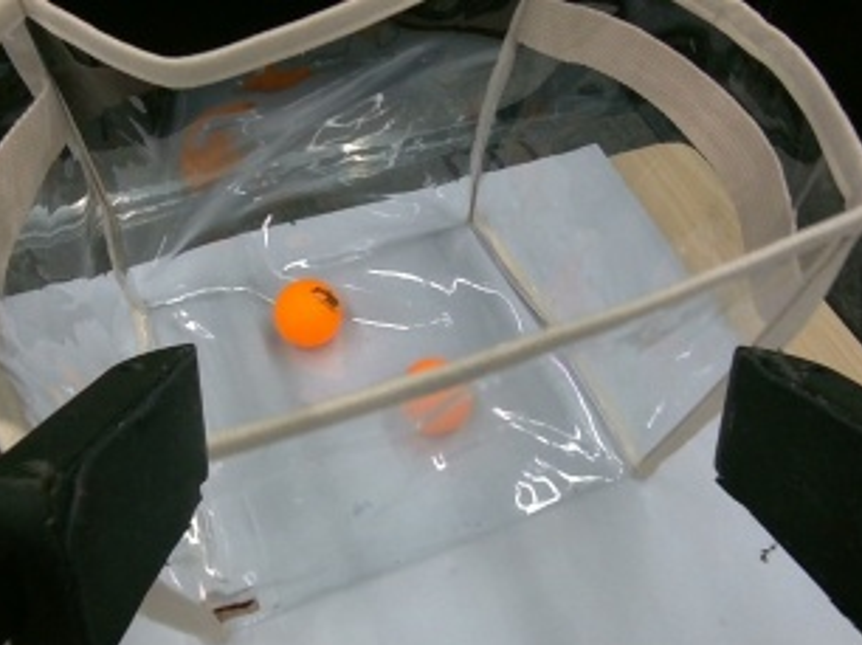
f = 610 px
**will need to grip the orange ball at 308,308, how wide is it**
4.0 cm.

**For this image, determine the depth of the orange ball at 308,308.**
36.2 cm.

